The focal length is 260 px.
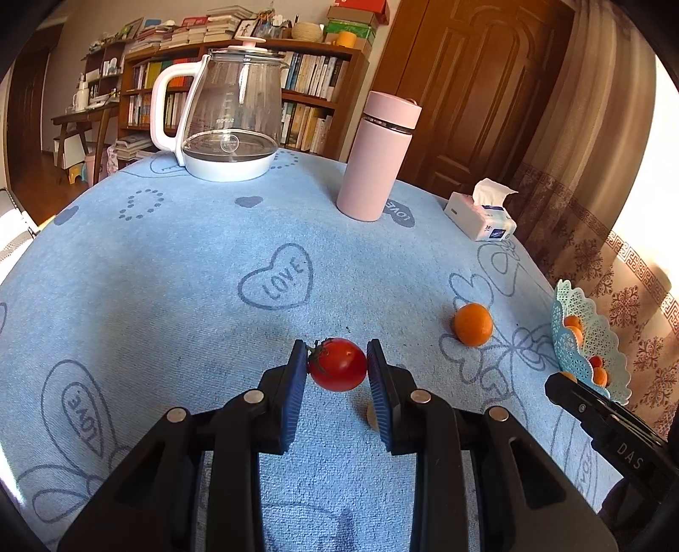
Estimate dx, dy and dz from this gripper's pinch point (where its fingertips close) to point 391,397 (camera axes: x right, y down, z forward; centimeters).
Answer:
(1.8, 0.4, -5.2)

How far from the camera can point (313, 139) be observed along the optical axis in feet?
3.45

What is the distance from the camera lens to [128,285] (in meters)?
0.16

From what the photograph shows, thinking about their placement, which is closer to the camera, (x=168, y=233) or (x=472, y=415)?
(x=472, y=415)

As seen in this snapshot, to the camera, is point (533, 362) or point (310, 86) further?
point (310, 86)

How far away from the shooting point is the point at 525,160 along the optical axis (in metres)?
0.83

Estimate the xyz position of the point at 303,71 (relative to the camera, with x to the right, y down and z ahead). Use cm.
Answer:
(-14.7, -92.5, 88.0)

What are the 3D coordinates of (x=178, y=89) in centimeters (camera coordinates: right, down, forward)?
(-90.5, -108.9, 98.6)

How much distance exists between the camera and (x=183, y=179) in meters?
0.28

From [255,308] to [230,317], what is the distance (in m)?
0.02

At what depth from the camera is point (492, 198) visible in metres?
0.40

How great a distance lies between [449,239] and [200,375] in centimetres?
36.0

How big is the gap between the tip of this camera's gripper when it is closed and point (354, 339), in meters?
0.07

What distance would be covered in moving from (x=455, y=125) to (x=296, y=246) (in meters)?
1.20

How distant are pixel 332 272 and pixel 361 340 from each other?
73 mm

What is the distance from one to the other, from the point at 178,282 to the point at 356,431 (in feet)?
0.55

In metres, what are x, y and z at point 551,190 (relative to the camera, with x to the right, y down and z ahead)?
(0.801, -0.334, 0.682)

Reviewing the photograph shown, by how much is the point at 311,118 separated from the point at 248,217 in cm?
96.6

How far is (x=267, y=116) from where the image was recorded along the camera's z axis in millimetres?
303

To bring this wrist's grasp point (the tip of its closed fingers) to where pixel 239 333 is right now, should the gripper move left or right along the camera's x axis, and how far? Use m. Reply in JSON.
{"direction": "left", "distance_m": 0.066}

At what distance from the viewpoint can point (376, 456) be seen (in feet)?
0.43

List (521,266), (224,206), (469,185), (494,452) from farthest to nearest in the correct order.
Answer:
(469,185) → (521,266) → (224,206) → (494,452)

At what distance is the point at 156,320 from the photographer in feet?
0.49

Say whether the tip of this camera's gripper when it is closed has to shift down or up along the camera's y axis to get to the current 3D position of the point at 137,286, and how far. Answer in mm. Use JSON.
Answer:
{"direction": "up", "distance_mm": 29}

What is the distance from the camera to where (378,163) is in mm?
281

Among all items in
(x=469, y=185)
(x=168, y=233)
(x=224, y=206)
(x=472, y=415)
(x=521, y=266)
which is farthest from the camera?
(x=469, y=185)

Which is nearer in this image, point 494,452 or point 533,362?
point 494,452
